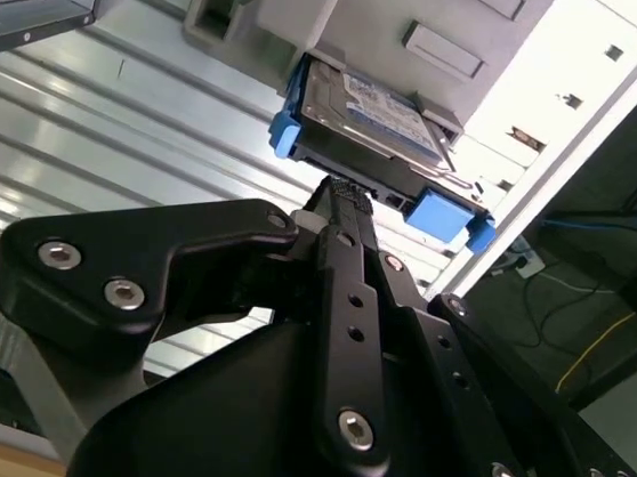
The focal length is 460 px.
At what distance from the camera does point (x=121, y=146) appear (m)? Looks like 0.372 m.
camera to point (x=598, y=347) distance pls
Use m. Somewhere near 1.573 m.
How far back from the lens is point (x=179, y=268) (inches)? 3.5 in or so.
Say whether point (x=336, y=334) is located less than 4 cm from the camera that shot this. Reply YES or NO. NO.
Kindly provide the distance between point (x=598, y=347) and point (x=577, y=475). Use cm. Just about 178.5 cm.
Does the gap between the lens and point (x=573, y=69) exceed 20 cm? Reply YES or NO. YES.
